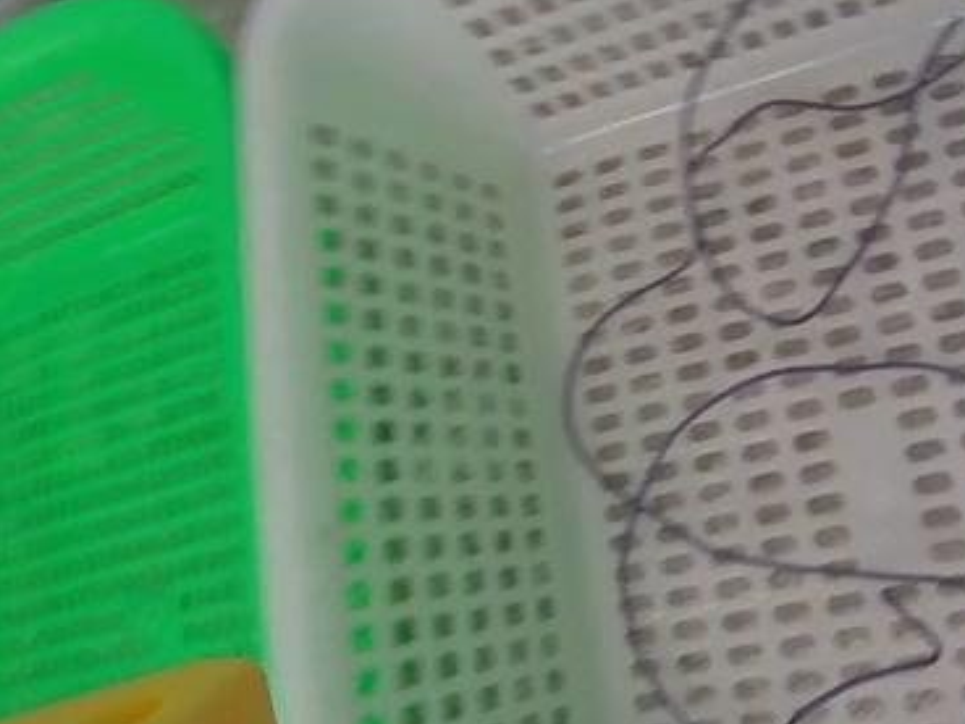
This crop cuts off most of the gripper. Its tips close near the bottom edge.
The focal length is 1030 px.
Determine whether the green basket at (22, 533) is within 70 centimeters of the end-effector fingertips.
Yes.
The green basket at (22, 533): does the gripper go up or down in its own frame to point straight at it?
Down.
